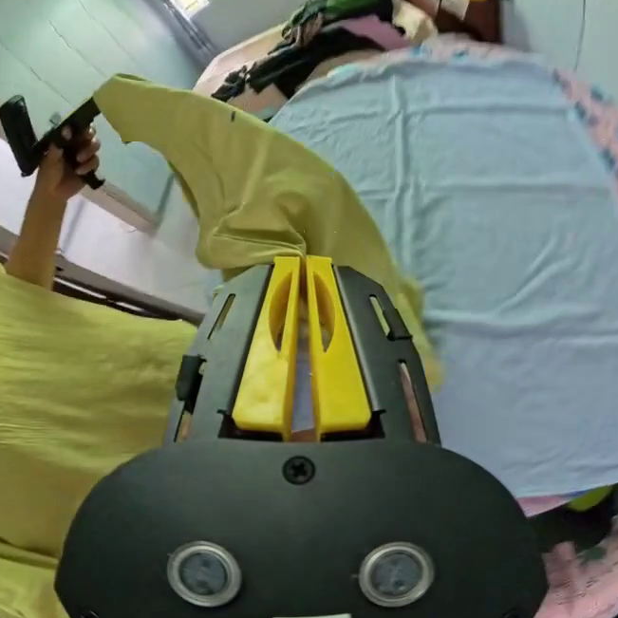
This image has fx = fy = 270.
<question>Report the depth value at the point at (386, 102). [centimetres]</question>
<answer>60.2 centimetres.</answer>
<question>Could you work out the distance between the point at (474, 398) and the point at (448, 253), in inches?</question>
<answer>About 10.4 inches apart.</answer>
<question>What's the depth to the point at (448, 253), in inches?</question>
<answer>18.0 inches from the camera.</answer>
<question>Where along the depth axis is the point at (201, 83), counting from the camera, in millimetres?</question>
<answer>Around 1842 millimetres.</answer>
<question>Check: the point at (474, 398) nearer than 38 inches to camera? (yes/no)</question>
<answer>Yes</answer>
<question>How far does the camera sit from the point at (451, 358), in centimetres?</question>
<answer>It's 41.8 centimetres away.</answer>
